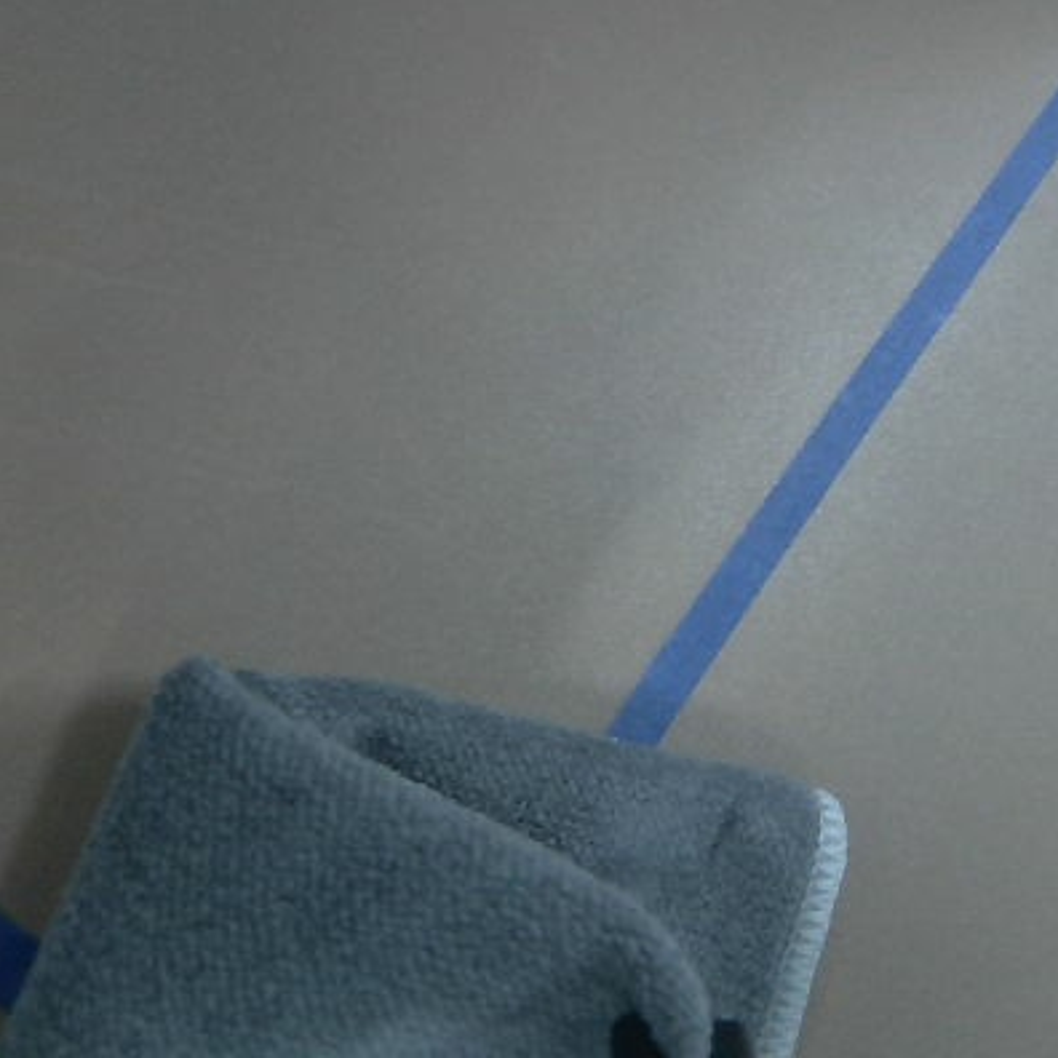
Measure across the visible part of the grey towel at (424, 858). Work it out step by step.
Real size ≈ 12.6 cm
Edges: (84, 858), (842, 858)
Apparent size = 842 - 84 = 758 px
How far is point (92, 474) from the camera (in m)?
0.21
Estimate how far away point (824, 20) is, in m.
0.28
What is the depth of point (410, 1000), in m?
0.17
